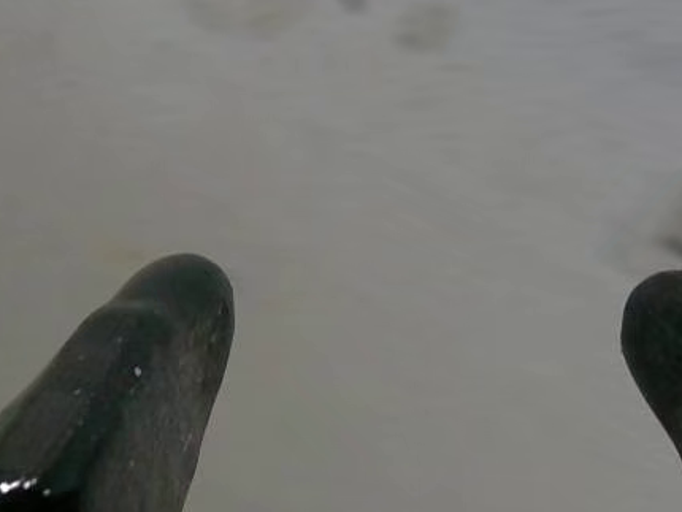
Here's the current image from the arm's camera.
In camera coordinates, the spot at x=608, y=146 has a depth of 11.1 inches.
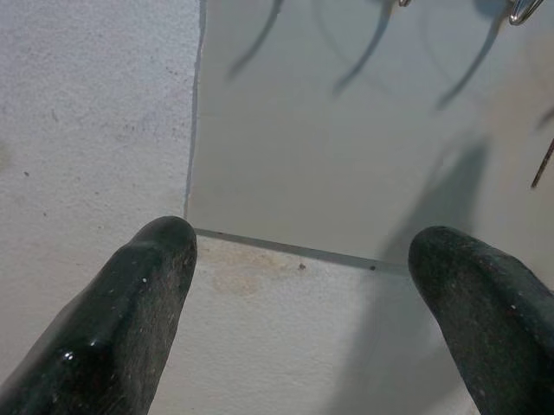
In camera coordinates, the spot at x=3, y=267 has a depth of 11.4 inches.
